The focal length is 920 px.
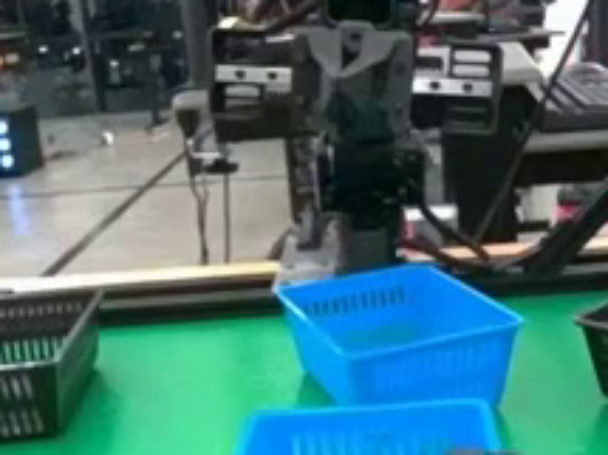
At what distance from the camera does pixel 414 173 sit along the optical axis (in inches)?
29.66

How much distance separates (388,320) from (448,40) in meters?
0.198

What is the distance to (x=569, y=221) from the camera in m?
0.748

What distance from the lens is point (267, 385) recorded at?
2.035ft

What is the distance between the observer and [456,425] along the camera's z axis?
415 millimetres

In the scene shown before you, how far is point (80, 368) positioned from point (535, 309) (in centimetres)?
34.7

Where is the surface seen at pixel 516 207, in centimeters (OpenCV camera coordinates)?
(27.0, -2.4, 115.2)

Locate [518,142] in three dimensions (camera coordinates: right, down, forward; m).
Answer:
(0.268, -0.104, 1.136)

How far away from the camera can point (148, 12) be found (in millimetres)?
5981

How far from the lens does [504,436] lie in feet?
1.695

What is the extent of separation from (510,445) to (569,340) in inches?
6.52

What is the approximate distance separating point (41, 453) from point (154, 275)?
321 mm

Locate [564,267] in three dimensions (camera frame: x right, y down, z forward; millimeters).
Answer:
(220, 33, 758)

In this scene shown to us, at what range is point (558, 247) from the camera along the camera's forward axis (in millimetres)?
751

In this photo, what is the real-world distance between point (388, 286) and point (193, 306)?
19.5 centimetres

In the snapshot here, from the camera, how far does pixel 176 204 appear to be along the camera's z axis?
5.130 m

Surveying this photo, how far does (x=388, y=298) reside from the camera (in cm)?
66.1
